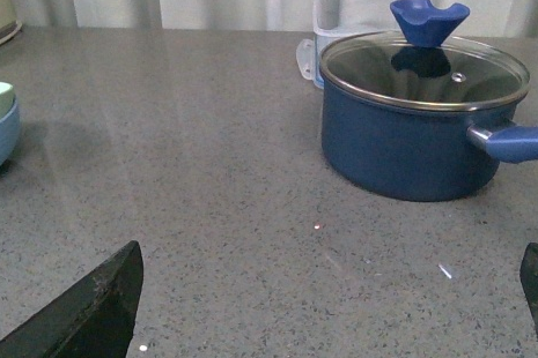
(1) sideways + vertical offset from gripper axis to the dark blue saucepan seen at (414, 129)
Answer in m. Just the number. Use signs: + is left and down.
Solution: (-0.085, 0.083)
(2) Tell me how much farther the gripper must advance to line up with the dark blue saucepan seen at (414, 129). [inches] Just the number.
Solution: 8.7
